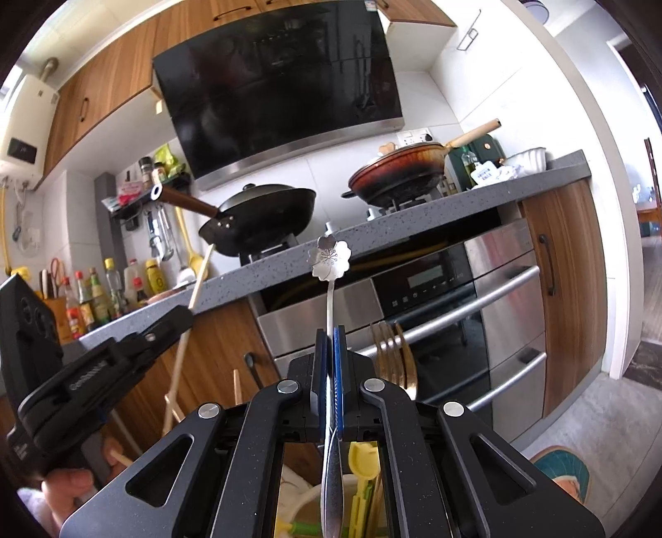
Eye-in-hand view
The z-distance from the camera to the spot at <152, 118> is 0.665 m.
The spot at <446, 199> lies at roughly 0.388 m from the camera.
The estimated depth of the spot at <272, 226> from the camera is 0.618 m.
